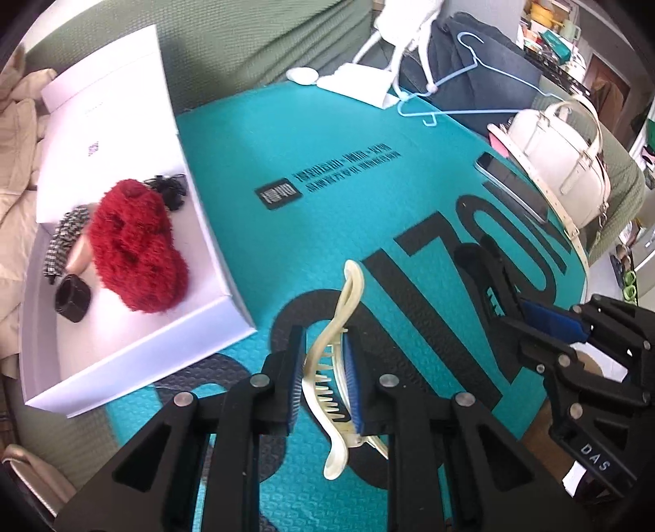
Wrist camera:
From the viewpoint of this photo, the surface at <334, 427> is 10.8 centimetres away.
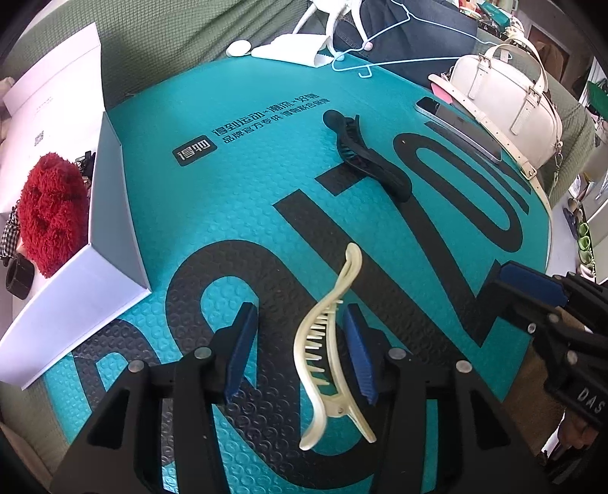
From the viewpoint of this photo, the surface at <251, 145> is 19.8 centimetres away.
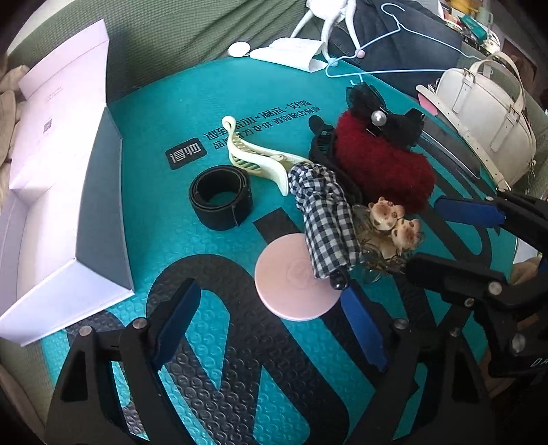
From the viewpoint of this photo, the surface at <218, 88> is 27.4 centimetres away.
